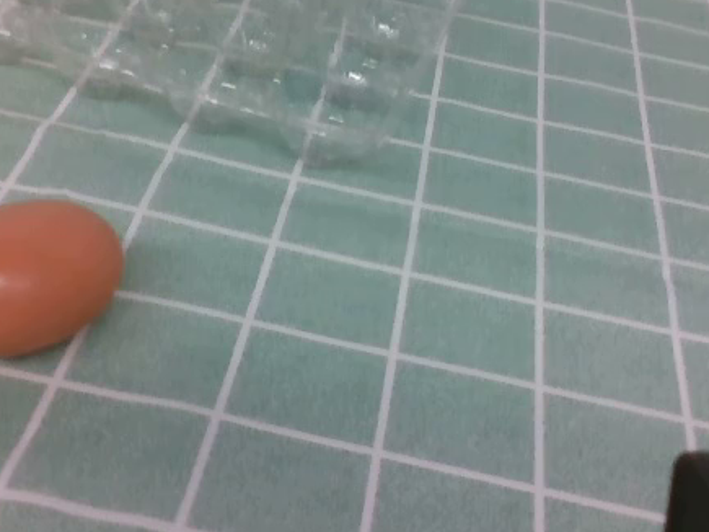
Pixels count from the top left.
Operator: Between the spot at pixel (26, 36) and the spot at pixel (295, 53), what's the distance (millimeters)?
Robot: About 117 mm.
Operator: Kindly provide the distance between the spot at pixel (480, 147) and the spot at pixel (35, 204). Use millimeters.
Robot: I'd say 190 mm.
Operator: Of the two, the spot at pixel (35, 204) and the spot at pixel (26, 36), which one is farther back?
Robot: Farther: the spot at pixel (26, 36)
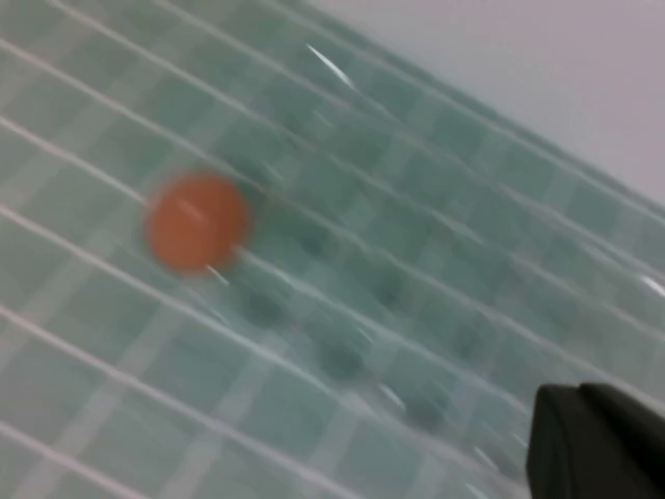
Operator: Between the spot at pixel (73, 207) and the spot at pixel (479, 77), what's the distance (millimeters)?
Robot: About 261 mm.
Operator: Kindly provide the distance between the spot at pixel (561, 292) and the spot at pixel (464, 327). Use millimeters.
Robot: I'd say 73 mm.
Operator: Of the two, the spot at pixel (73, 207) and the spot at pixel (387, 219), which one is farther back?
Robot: Farther: the spot at pixel (387, 219)
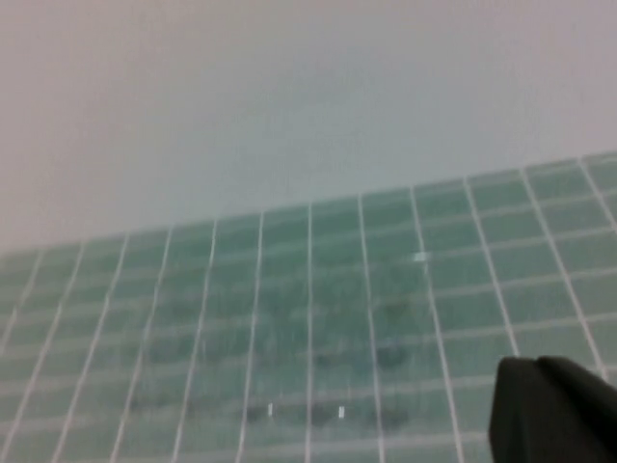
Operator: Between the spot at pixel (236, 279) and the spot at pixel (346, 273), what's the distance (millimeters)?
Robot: About 104 mm.
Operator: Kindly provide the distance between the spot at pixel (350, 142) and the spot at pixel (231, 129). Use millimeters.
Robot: I'd say 112 mm.
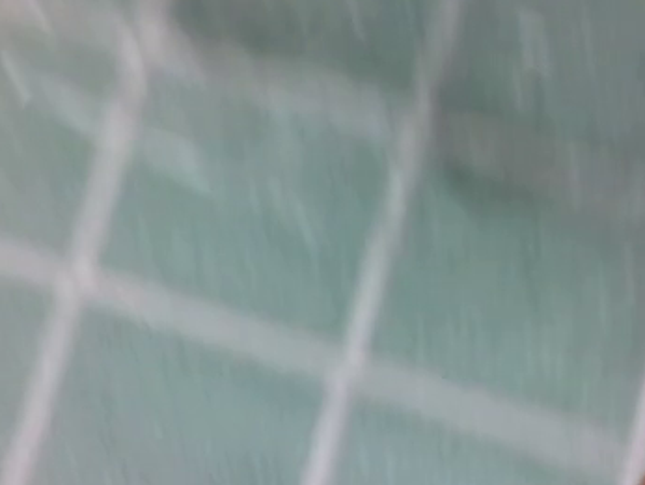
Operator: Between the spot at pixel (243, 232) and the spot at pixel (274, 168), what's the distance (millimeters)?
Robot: About 13 mm.
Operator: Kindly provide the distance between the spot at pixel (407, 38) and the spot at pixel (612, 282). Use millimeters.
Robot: I'd say 58 mm.
